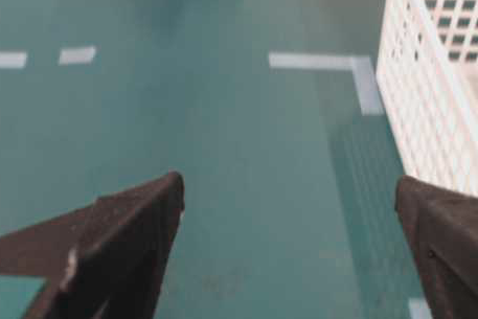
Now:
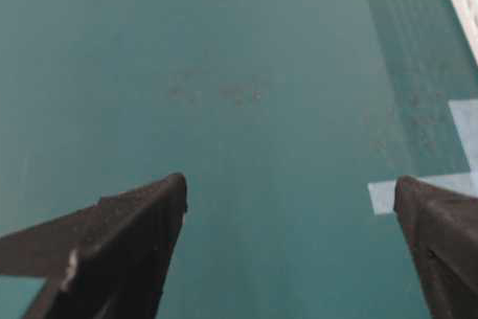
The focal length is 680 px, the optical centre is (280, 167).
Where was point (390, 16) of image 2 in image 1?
[359, 213]
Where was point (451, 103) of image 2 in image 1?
[410, 305]
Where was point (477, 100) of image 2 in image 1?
hidden
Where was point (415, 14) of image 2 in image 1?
[381, 211]
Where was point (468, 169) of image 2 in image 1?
out of view
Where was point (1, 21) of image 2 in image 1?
[5, 205]
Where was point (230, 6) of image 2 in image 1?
[215, 198]
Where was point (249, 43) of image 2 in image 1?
[230, 236]
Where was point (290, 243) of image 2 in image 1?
out of view
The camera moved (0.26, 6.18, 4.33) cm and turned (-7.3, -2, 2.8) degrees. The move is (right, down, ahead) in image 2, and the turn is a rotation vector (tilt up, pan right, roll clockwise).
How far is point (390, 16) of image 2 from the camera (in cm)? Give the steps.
In image 1: (359, 213)
Lens distortion: small
Without the rotation = (359, 213) rotated by (7.3, 2, -2.8) degrees = (383, 122)
Shift in y = 122 - 16 = 106 px
Pixels from centre = 122 - 167 = -45 px
Depth = (focal length × move down - pixels from centre × move ahead) / shift = (680 × 6.18 - (-45) × 4.33) / 106 = (4202.4 - (-194.85)) / 106 = 4397.25 / 106 = 41.5 cm
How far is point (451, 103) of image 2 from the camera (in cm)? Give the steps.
In image 1: (410, 305)
Lens distortion: small
Without the rotation = (410, 305) rotated by (7.3, 2, -2.8) degrees = (437, 210)
Shift in y = 210 - 103 = 107 px
Pixels from centre = 210 - 167 = 43 px
Depth = (focal length × move down - pixels from centre × move ahead) / shift = (680 × 6.18 - 43 × 4.33) / 107 = (4202.4 - 186.19) / 107 = 4016.21 / 107 = 37.5 cm
